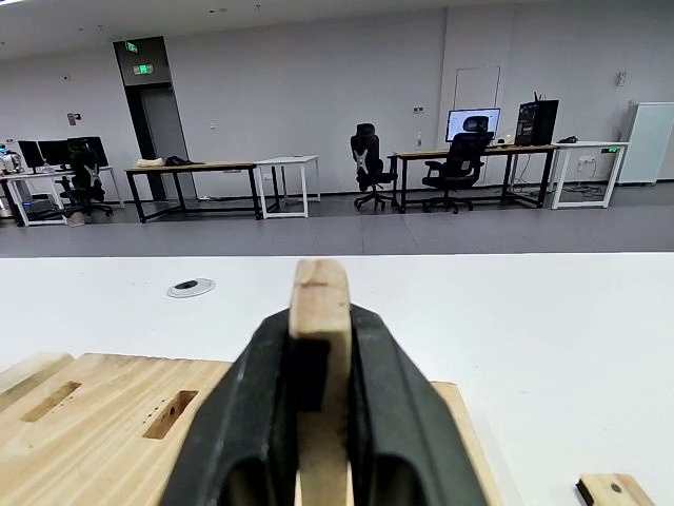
Which is more close to camera, the short crossbar near (319, 295) or pixel (125, 455)? the short crossbar near (319, 295)
How much distance separates the camera from pixel (122, 466)? 13.0 cm
closer one? pixel (325, 268) / pixel (529, 414) pixel (325, 268)
How far is pixel (583, 459) from where the picture was taken? 15.3 cm
What's the length of the vector from the short crossbar near (319, 295) to pixel (573, 425)? 18.1 cm
For this image, determine the depth of pixel (573, 425). 17.1 cm
the depth at pixel (19, 426)? 14.9 cm
Roughly how far is pixel (125, 455) from pixel (583, 459) in the actual scene? 20.9 cm
